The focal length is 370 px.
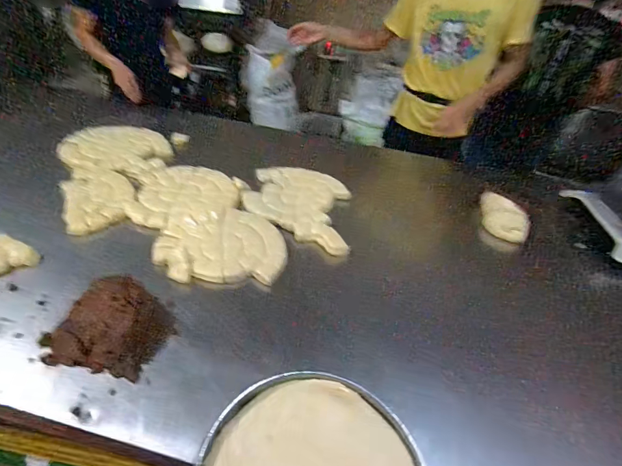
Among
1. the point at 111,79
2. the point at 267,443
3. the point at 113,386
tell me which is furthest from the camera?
the point at 111,79

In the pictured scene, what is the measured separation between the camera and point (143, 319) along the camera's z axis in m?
0.675

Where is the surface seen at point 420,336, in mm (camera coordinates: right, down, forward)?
(216, 206, 744)

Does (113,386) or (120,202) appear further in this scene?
(120,202)

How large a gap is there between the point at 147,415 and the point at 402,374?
0.442 meters

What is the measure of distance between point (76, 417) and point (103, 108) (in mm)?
1325

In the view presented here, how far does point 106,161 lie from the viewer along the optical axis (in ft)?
3.716

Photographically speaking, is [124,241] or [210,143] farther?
[210,143]

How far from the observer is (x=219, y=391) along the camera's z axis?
0.644 metres

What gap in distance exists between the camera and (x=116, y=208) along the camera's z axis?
3.168ft

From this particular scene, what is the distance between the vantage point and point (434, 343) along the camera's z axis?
72.6 centimetres

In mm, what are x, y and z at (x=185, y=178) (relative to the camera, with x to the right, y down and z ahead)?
(-386, -168, 1113)

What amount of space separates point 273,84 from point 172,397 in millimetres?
2559

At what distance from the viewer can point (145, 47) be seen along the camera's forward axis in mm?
1782

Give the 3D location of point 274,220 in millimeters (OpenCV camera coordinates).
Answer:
(-101, -35, 998)

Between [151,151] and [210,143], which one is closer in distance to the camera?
[151,151]

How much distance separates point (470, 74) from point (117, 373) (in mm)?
1454

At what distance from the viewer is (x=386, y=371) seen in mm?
679

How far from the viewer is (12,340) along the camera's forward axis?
2.138ft

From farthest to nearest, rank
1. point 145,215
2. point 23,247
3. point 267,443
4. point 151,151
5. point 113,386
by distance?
1. point 151,151
2. point 145,215
3. point 23,247
4. point 113,386
5. point 267,443

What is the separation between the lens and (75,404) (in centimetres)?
59.0

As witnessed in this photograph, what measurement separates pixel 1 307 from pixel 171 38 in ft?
5.082

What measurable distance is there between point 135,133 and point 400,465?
49.74 inches
